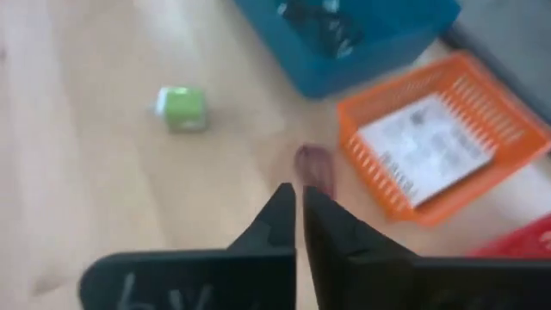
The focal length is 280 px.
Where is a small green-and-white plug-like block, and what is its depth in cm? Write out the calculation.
Pixel: (181, 107)
Opposite edges: (155, 110), (206, 107)
Size in the image = √((206 - 155)² + (110 - 107)²) = 51 px
Physical size ≈ 4.4 cm
Depth = focal length × physical size / size in the image = 280 × 4.4 / 51 = 24.2 cm
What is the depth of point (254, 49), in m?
0.328
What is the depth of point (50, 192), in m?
0.234
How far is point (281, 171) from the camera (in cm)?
26.1
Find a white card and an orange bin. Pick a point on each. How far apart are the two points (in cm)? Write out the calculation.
White card: pixel (429, 151), depth ≈ 26.3 cm
Orange bin: pixel (510, 130), depth ≈ 25.4 cm
Offset across the image ≈ 7.3 cm
Depth offset = 26.3 - 25.4 = 0.9 cm
Straight-line distance = √(offset across the image² + depth offset²) = √(7.3² + 0.9²) = 7.4 cm
